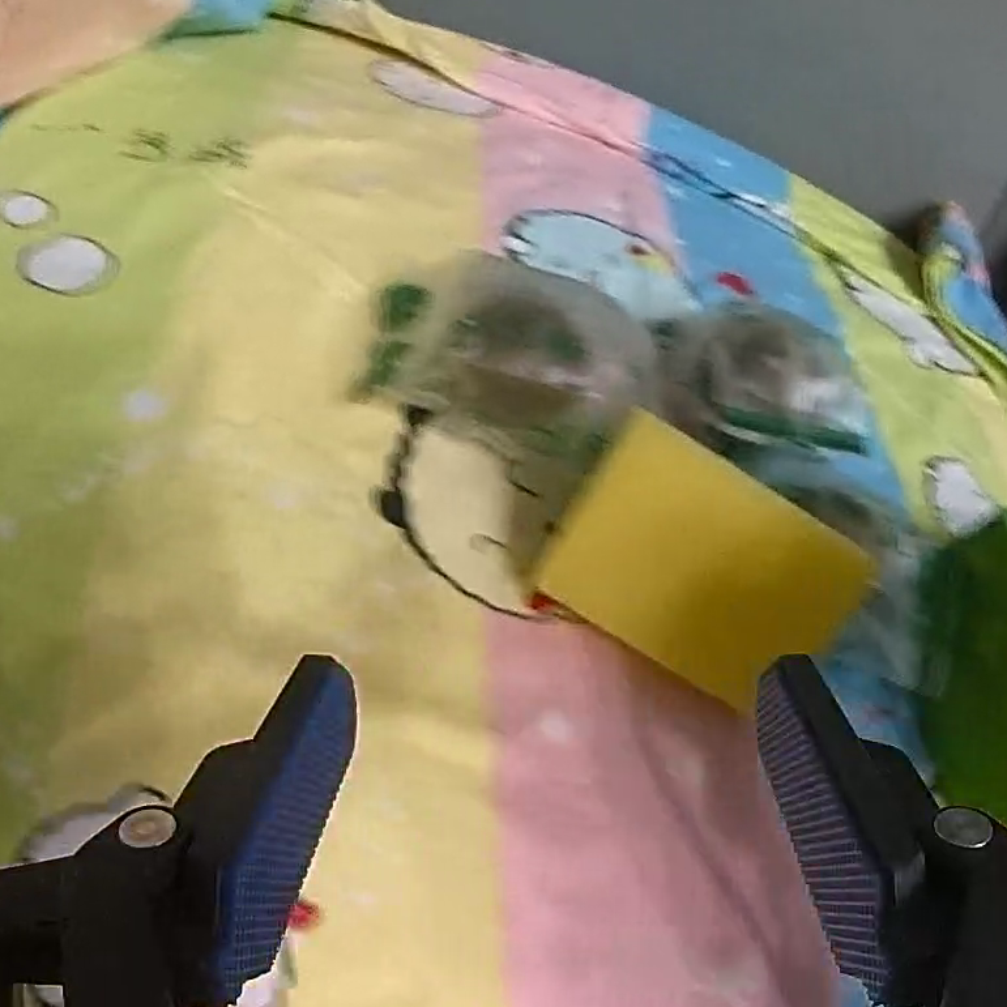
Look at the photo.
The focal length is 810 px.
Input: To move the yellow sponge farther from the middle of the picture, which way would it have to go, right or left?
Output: Right.
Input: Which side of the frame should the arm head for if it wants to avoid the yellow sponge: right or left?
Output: Left.
